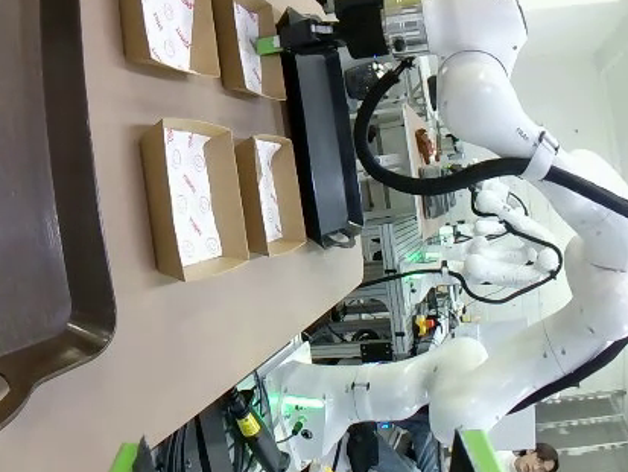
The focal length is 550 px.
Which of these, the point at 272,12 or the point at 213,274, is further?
the point at 272,12

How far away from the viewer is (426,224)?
2.721 metres

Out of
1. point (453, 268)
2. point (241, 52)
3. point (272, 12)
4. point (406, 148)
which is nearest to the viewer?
point (241, 52)

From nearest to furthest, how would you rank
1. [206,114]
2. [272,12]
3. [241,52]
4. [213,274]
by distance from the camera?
1. [213,274]
2. [206,114]
3. [241,52]
4. [272,12]

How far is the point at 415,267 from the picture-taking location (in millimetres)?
2714

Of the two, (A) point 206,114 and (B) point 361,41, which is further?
(B) point 361,41

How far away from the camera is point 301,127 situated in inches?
32.88

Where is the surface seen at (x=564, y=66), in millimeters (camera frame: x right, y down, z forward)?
(2140, -1466, 4229)

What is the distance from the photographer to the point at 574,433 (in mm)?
4787

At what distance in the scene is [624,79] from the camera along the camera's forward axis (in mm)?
3914

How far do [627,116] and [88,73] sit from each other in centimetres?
461.0

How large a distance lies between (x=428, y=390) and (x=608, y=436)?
478.6 cm

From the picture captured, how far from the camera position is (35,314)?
12.99 inches

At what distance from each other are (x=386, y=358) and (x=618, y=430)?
140.23 inches

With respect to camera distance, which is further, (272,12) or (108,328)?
(272,12)

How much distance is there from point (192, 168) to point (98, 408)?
0.266 metres

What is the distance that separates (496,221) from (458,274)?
35.6 cm

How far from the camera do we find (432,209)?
2.633 metres

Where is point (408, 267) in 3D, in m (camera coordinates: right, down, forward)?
(0.470, 0.153, 2.711)

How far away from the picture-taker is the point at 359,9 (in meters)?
0.651

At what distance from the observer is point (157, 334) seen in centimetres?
45.9

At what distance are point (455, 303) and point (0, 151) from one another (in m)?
2.997

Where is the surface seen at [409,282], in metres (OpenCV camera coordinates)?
(0.466, 0.222, 2.638)
